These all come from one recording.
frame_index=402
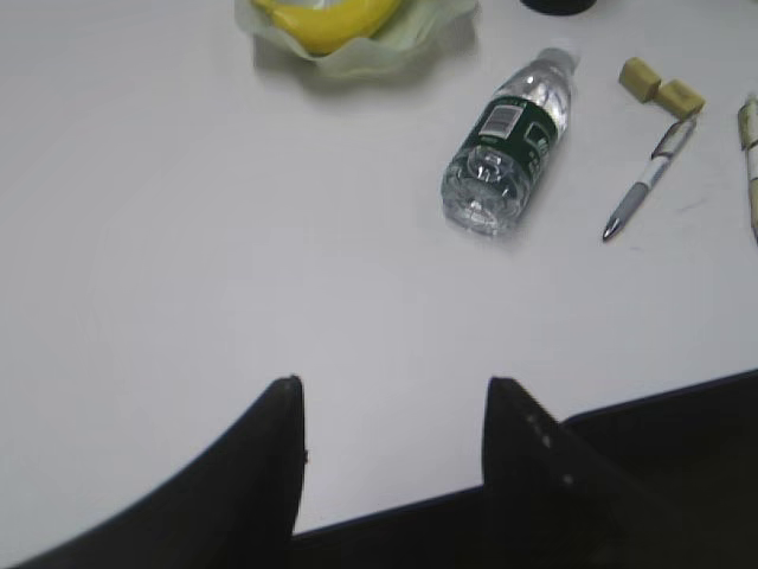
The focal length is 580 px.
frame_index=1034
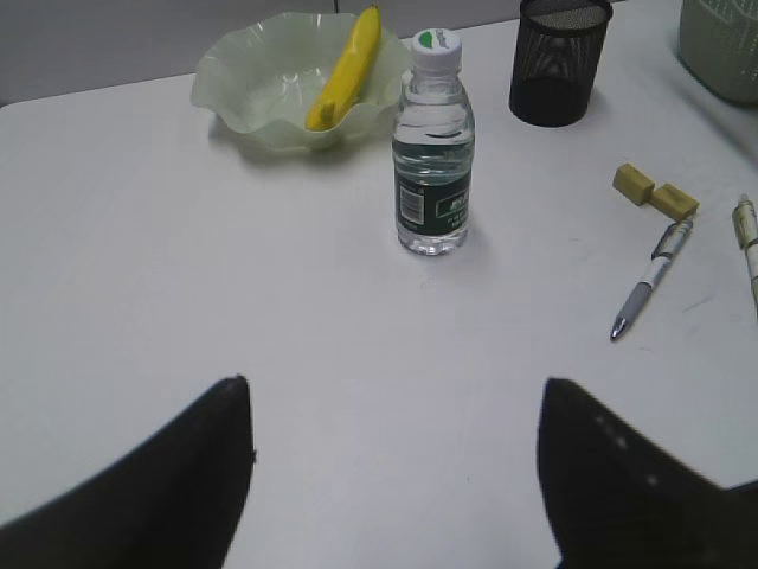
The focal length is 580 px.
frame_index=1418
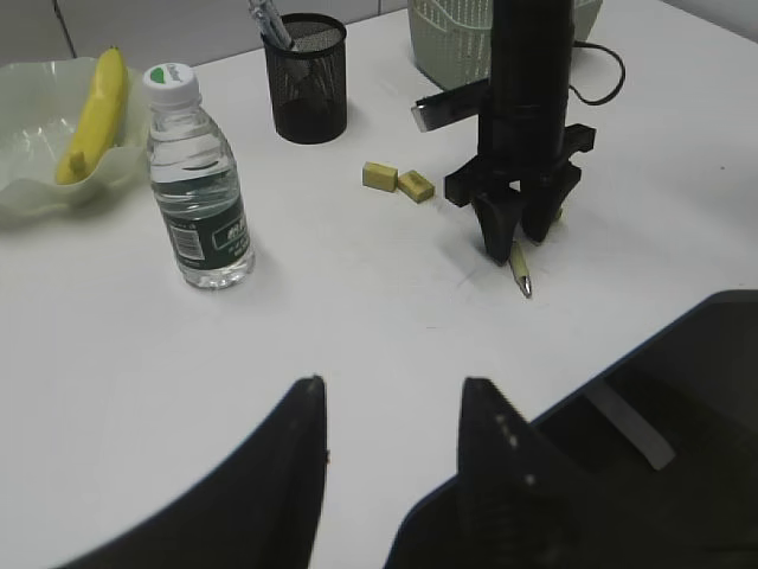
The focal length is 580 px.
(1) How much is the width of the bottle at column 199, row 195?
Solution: 5.8cm.
